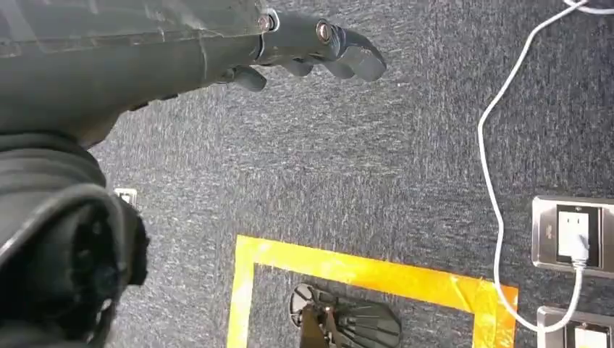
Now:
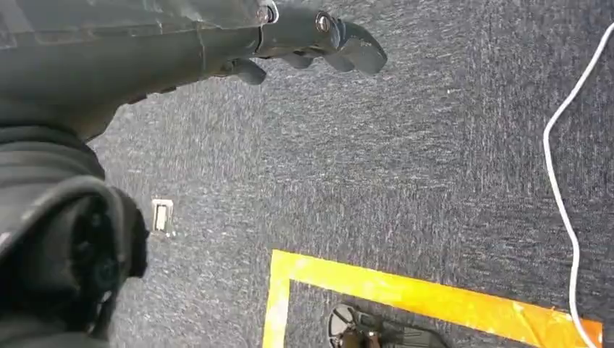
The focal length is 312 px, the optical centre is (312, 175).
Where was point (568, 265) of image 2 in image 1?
[494, 241]
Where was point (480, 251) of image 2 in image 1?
[424, 231]
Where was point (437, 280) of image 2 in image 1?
[387, 259]
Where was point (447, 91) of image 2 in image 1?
[398, 84]
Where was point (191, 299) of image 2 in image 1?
[158, 285]
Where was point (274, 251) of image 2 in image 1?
[239, 237]
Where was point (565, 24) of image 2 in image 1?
[498, 26]
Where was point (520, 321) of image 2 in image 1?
[454, 291]
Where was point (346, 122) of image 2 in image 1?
[306, 112]
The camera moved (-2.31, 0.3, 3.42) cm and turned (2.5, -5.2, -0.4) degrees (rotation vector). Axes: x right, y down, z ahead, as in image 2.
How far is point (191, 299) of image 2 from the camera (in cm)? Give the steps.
Same point in image 1: (158, 285)
Lens distortion: small
With the camera's turn undone = (158, 285) rotated by (-2.5, 5.2, 0.4) degrees = (189, 295)
Shift in y = 295 − 299 = -4 px, too small to triangulate
Depth ≈ 88.5 cm
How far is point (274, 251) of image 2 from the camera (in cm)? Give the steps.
Same point in image 1: (239, 237)
Lens distortion: small
With the camera's turn undone = (239, 237) rotated by (-2.5, 5.2, 0.4) degrees = (267, 250)
Shift in x = 267 − 274 = -7 px, too small to triangulate
Depth ≈ 74.1 cm
